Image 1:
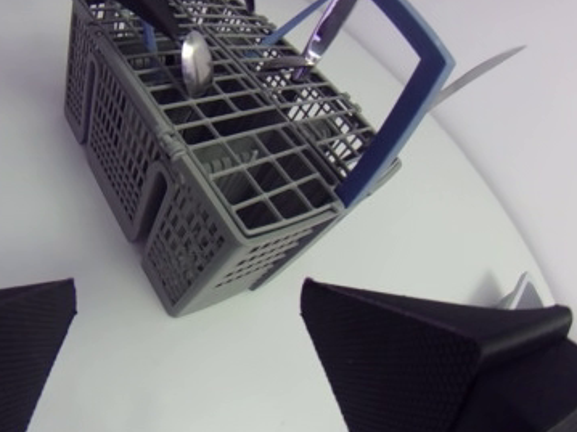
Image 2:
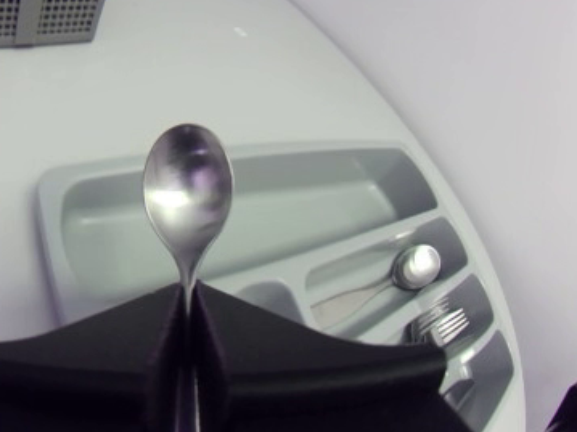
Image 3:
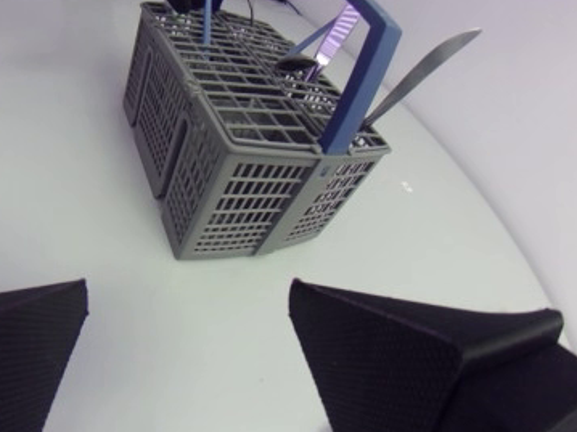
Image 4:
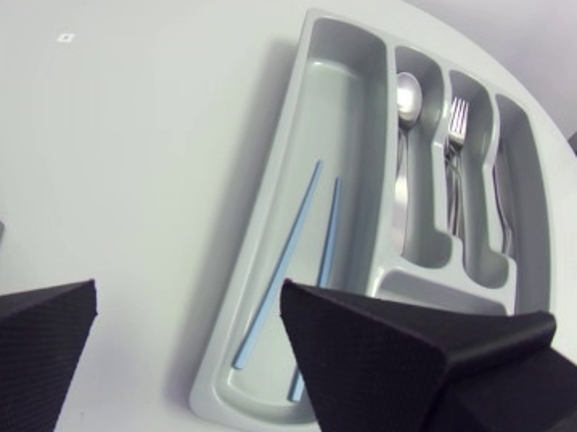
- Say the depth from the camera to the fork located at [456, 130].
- 36.4 cm
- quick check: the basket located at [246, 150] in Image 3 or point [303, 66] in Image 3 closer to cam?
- the basket located at [246, 150] in Image 3
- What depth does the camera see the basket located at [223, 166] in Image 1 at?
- 15.8 cm
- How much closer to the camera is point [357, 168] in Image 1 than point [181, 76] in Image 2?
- 15.7 cm
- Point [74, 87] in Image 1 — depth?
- 23.2 cm
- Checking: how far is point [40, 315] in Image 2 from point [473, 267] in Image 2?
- 36.8 cm
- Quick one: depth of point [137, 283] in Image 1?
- 22.9 cm
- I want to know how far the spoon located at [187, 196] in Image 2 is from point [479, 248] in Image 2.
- 54.8 cm
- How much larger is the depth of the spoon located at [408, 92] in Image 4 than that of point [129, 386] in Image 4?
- 15.2 cm
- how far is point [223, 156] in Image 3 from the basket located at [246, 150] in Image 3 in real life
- 1.3 cm
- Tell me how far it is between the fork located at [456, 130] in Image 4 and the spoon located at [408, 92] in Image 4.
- 7.0 cm
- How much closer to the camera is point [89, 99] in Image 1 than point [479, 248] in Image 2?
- 31.0 cm
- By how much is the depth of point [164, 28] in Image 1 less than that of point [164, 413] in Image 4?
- 6.0 cm
